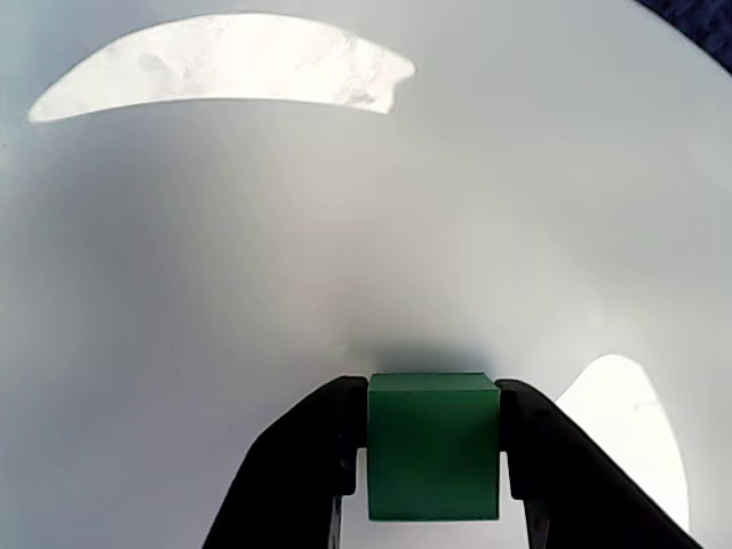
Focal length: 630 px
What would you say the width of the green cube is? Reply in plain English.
About 2.4 cm across.

